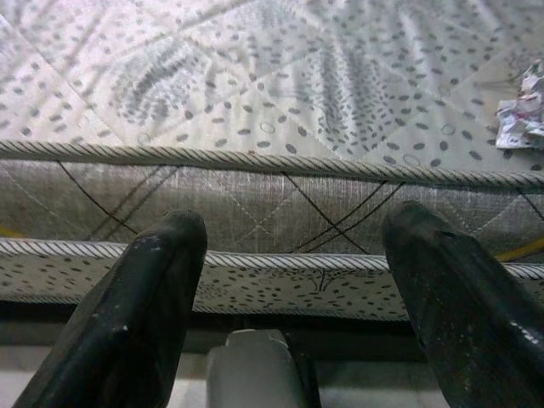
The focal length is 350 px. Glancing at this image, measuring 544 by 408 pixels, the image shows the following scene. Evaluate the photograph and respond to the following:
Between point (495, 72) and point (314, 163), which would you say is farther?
point (495, 72)

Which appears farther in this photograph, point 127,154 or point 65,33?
point 65,33

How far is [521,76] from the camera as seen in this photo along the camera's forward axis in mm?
277

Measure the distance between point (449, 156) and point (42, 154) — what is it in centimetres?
27.1

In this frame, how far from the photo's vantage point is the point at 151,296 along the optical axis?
0.203 feet

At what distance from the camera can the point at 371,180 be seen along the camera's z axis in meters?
0.223

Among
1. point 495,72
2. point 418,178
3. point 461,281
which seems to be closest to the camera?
point 461,281

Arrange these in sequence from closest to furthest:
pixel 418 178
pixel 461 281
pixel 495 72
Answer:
pixel 461 281 < pixel 418 178 < pixel 495 72

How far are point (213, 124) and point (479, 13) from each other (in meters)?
0.285

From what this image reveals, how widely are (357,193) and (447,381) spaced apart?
16.0 centimetres

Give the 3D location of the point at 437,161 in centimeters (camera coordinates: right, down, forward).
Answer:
(10.7, -2.8, 22.7)

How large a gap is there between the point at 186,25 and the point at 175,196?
0.577 ft

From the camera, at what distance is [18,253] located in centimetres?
27.0

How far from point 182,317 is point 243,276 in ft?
0.681

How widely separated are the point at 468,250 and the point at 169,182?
0.194 meters

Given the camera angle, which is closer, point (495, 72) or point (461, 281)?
point (461, 281)

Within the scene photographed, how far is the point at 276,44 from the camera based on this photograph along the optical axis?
11.58 inches

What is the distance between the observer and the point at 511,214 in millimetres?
227

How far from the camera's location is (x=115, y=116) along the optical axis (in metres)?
0.245

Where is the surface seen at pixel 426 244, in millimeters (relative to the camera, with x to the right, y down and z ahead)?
(33, 9, 75)

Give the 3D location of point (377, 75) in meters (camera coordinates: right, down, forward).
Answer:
(0.082, -0.103, 0.274)

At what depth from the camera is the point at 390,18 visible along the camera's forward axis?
32.1cm

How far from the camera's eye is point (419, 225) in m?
0.082
